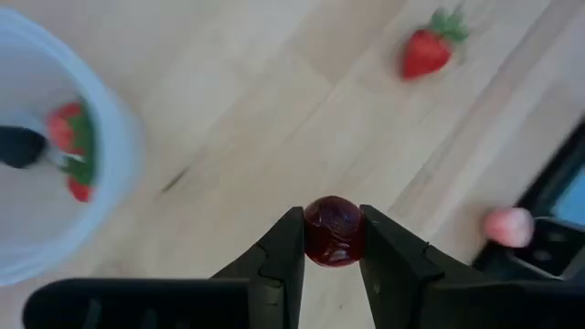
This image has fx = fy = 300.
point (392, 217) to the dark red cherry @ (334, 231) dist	6.4 inches
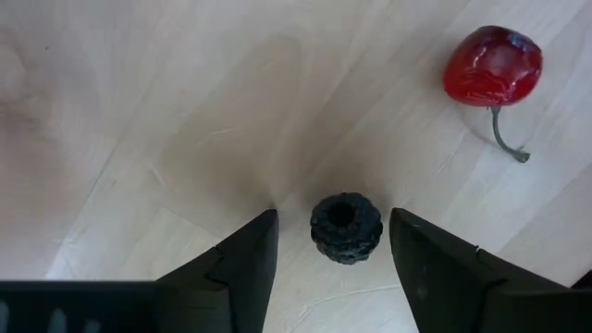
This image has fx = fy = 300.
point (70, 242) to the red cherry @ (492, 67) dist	5.9 inches
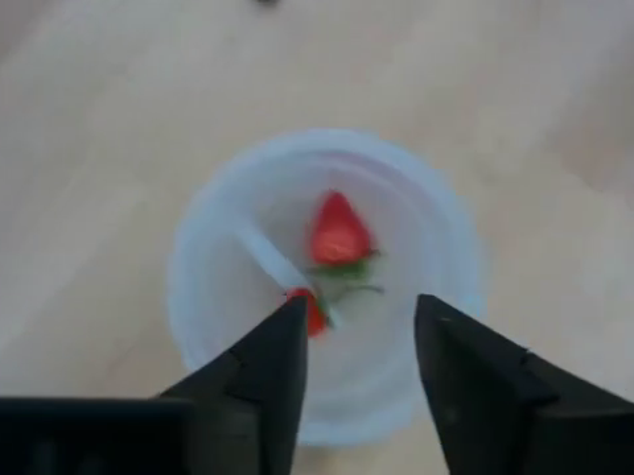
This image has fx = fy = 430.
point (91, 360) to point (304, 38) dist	8.0 inches
